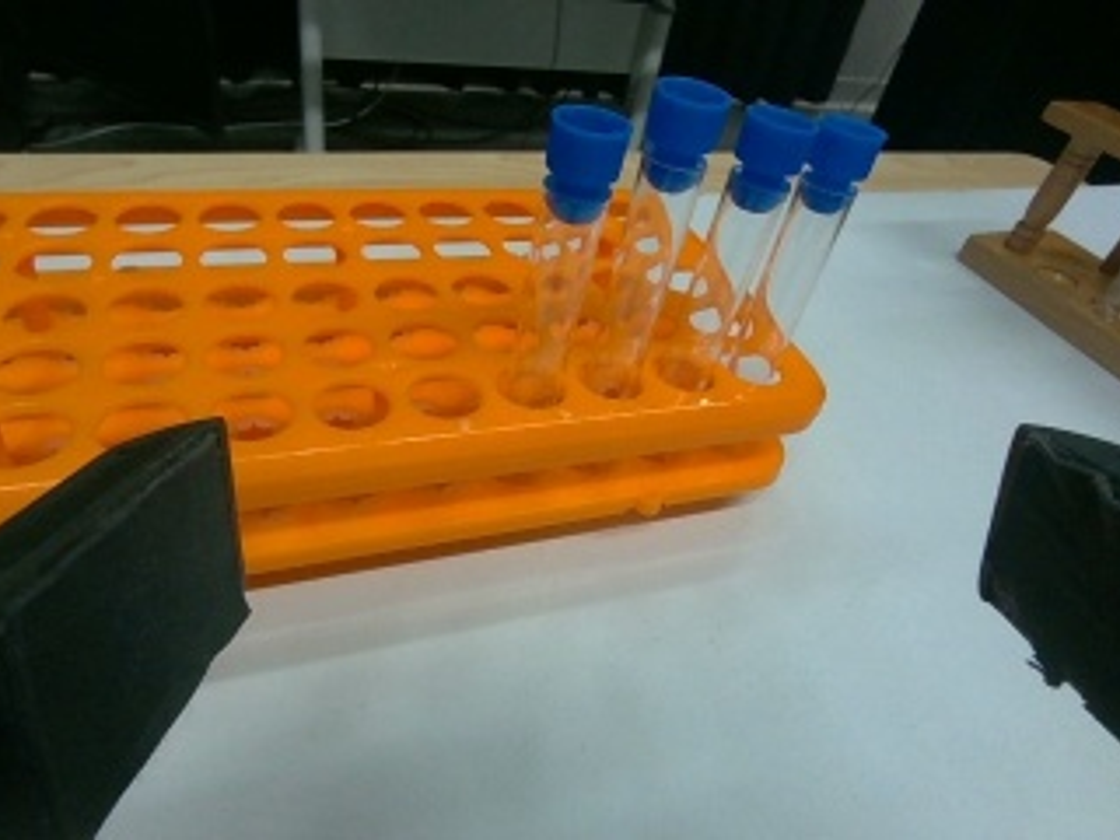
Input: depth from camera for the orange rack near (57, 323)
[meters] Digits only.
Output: 0.193
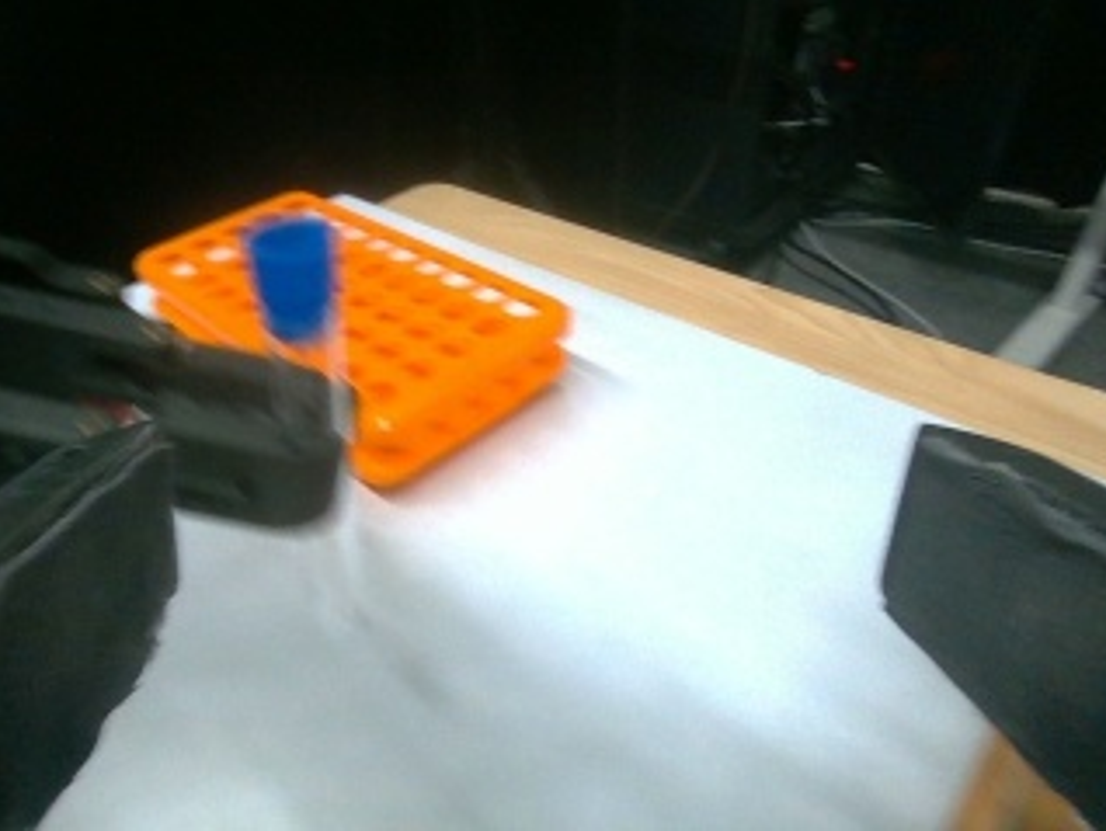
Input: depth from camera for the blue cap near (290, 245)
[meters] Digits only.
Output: 0.129
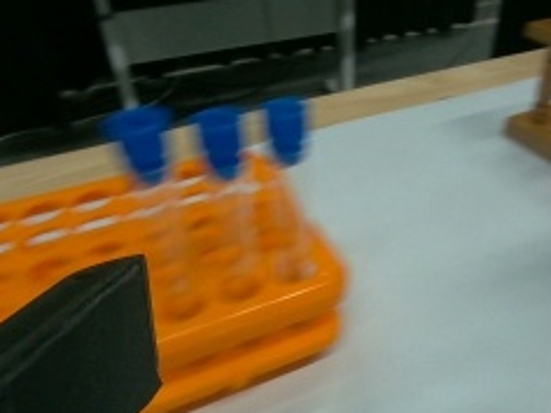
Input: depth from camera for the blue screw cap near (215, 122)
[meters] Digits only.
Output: 0.155
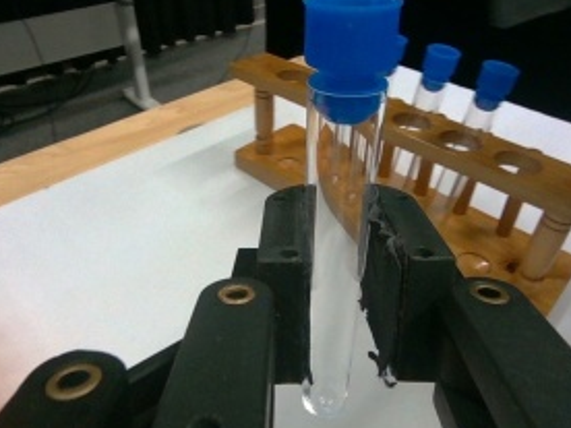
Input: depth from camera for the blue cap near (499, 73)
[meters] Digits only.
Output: 0.205
